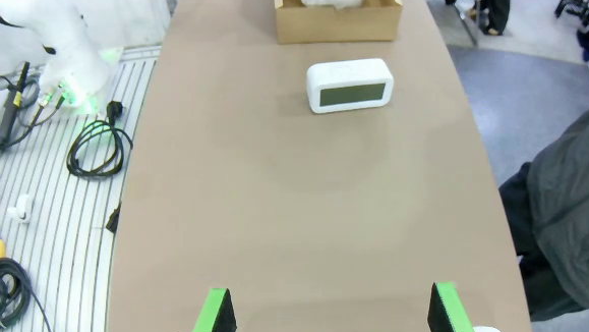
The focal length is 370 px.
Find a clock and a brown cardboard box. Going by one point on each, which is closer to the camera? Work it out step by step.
Clock: pixel (351, 85), depth: about 56.6 cm
Brown cardboard box: pixel (373, 21), depth: about 66.8 cm
Depths: 56.6 < 66.8
Answer: clock
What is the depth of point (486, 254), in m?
0.509
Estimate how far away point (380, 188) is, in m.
0.551
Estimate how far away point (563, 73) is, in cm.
212.4
